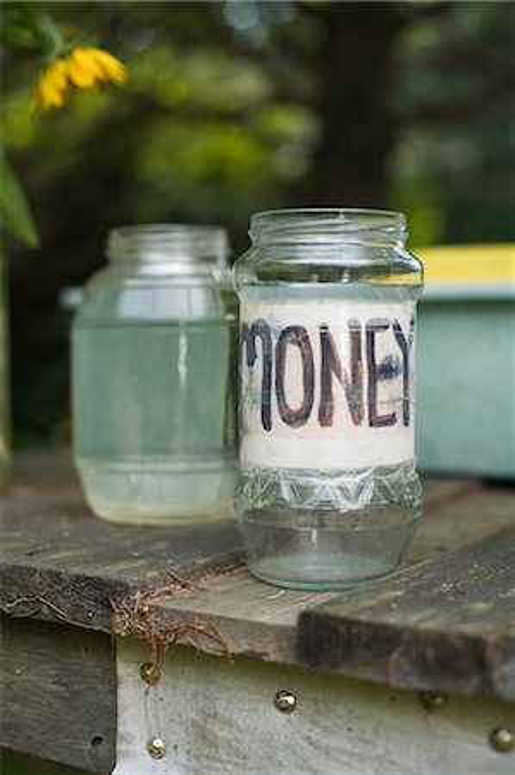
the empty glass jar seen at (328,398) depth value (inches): 31
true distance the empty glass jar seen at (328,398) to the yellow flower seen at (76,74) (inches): 12
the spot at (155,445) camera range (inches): 38
